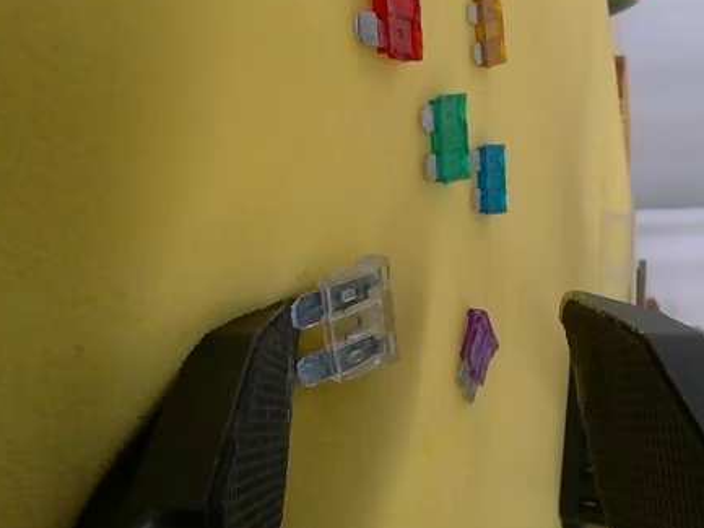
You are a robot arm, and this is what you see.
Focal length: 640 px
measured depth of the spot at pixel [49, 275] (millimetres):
61
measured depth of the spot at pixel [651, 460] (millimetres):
67
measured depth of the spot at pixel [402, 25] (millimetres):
118
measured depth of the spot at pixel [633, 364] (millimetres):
72
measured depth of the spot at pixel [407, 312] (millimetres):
128
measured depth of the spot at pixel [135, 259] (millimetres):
69
